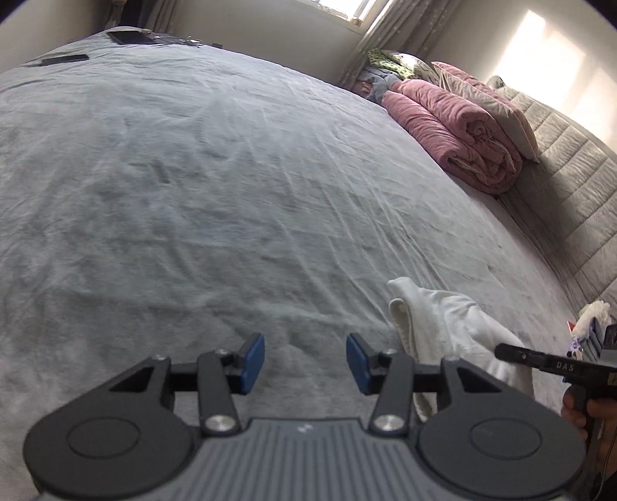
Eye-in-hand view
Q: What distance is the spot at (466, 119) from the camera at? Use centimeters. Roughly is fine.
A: The depth is 85 cm.
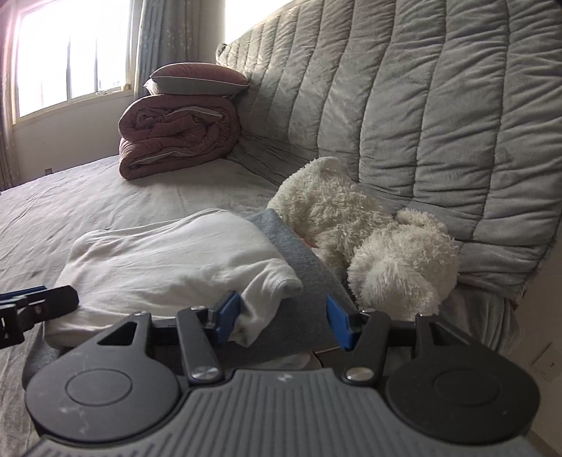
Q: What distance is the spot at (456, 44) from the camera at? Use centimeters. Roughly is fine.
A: The depth is 29 cm.
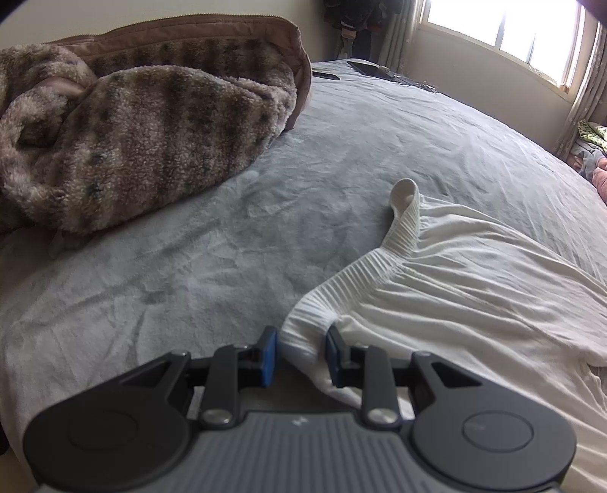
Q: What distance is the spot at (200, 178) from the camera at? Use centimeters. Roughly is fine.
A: The depth is 24 cm.
